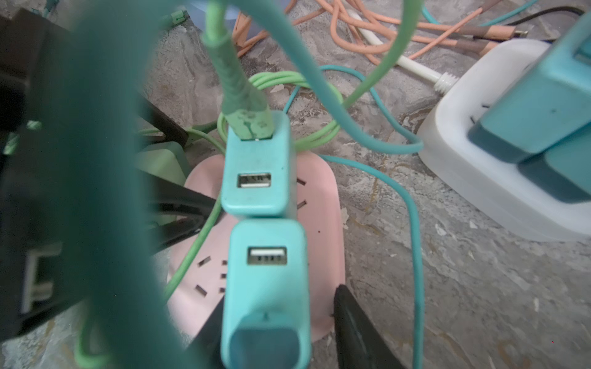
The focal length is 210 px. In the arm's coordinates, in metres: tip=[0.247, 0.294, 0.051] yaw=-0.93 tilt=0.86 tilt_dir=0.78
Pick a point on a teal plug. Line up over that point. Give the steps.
Teal plug: pixel (265, 323)
Going straight down, the gripper lands at: (278, 298)
Error right in the image ≈ 0.002 m
Error up in the image ≈ -0.002 m
Image right, in the arm's axes = (cos(yaw), sin(yaw)) = (cos(-0.93), sin(-0.93)) = (0.598, -0.802)
Image up, in the arm's axes = (-sin(yaw), cos(yaw)) = (0.802, 0.598)
Move = error right × image right + error up × image up = 0.002 × (0.598, -0.802) + (-0.002) × (0.802, 0.598) = (0.000, -0.003) m
Goal = tip + move = (0.247, 0.294) + (0.000, -0.003) = (0.247, 0.291) m
Length of the move = √(0.000² + (-0.003)²) = 0.003 m
Lined up to begin with (within 0.02 m)? 0.003 < 0.02, so yes
